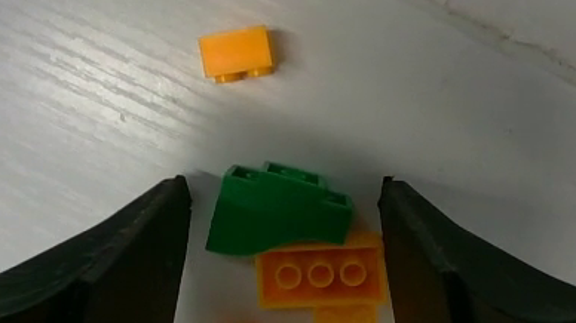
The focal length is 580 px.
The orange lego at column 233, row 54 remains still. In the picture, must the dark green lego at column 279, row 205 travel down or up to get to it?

Up

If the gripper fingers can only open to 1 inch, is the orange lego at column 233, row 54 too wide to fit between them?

No

